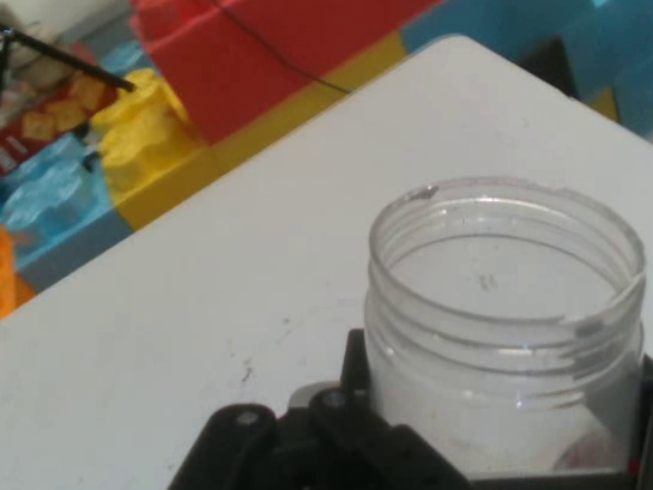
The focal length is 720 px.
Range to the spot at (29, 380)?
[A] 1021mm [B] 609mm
[B] 609mm
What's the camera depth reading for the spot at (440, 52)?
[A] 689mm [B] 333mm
[A] 689mm
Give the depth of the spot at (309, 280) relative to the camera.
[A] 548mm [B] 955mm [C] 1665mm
[A] 548mm
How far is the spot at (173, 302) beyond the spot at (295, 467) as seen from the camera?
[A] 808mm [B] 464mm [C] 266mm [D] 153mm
[B] 464mm
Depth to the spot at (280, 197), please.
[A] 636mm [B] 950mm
[A] 636mm
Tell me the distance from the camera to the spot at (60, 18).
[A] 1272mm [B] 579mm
[A] 1272mm
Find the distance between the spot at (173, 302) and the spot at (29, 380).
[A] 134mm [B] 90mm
[A] 134mm
